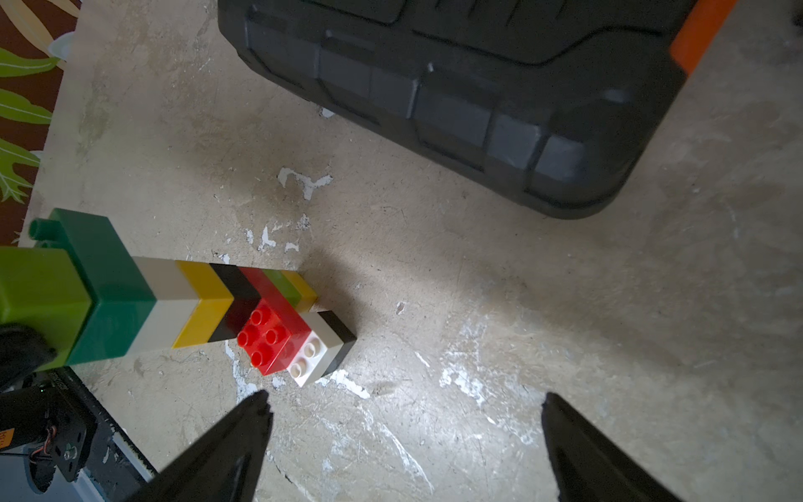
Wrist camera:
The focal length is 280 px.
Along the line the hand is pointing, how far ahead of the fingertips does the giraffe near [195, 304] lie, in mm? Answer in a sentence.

Depth-wise, along the approach, the giraffe near [195, 304] lies in front of the fingers by 51 millimetres.

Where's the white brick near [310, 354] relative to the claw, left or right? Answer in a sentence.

With the gripper as reference, the white brick near [310, 354] sits to the left.

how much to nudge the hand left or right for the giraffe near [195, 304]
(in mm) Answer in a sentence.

For the fingers to line up with the giraffe near [195, 304], the hand should shift 103 millimetres left.

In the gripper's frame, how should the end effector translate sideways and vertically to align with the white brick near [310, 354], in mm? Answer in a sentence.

The alignment correction needed for the white brick near [310, 354] in the end effector's frame is 55 millimetres left and 43 millimetres down.

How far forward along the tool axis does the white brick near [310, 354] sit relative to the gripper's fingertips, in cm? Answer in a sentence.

Only counting the approach direction, the white brick near [310, 354] is forward of the fingertip plane by 6.5 centimetres.

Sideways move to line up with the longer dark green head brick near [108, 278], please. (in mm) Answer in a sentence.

The lateral move that lines the hand up with the longer dark green head brick near [108, 278] is 122 millimetres left.

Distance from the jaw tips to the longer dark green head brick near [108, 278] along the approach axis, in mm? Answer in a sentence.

The gripper's remaining advance to be level with the longer dark green head brick near [108, 278] is 36 millimetres.

